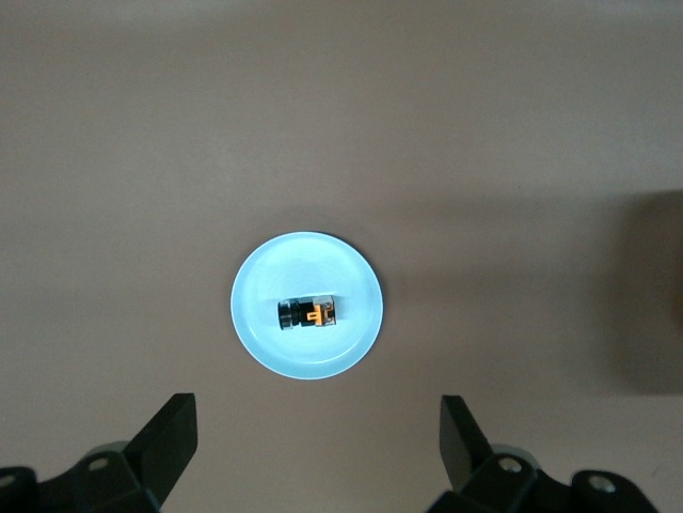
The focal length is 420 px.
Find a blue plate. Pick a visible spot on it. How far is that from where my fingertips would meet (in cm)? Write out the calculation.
Where the fingertips would meet: at (318, 417), depth ≈ 16.4 cm
Blue plate: at (302, 264), depth ≈ 50.4 cm
Forward = object depth - fingertip depth = 50.4 - 16.4 = 34.0 cm
Right of the fingertips ≈ -4.1 cm
Down from the fingertips ≈ -5.8 cm
Straight-line distance = √(forward² + right² + down²) = √(34.0² + (-4.1)² + (-5.8)²) = 34.7 cm
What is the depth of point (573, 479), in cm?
10.0
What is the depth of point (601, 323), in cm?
50.8
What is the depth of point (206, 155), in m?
0.49
